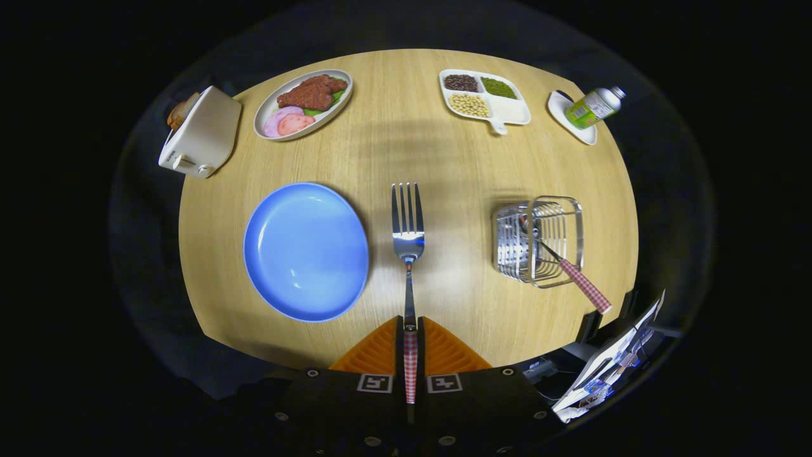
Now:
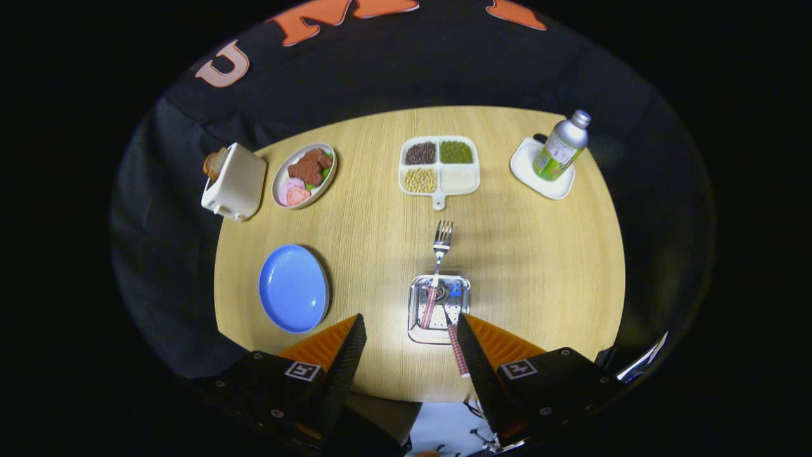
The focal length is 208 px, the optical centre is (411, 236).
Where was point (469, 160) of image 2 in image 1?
[514, 96]
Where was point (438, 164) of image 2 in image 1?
[485, 93]
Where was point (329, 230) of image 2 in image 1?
[350, 158]
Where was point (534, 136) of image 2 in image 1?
[557, 91]
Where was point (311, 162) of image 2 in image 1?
[314, 87]
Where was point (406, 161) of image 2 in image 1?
[447, 86]
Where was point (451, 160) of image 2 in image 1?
[497, 93]
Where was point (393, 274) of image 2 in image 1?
[458, 208]
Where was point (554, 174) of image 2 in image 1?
[587, 124]
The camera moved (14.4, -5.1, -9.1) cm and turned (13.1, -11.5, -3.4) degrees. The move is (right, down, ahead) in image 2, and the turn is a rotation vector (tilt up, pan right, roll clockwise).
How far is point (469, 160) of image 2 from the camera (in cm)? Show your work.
In image 1: (514, 96)
Lens distortion: too large to triangulate
Estimated depth ≈ 37.0 cm
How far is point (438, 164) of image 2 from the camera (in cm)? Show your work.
In image 1: (485, 93)
Lens distortion: too large to triangulate
Estimated depth ≈ 37.9 cm
